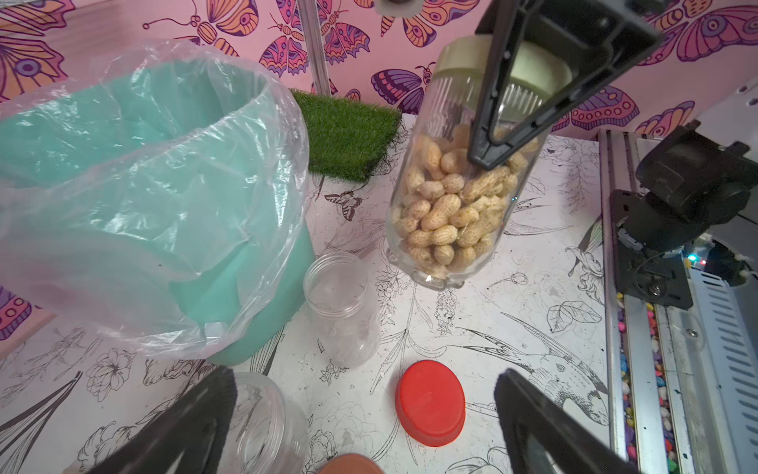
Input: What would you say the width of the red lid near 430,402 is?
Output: 6.8 cm or so.
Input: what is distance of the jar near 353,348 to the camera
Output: About 28.6 cm from the camera.
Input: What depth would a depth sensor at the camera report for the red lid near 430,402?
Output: The red lid near 430,402 sits about 26.5 cm away.
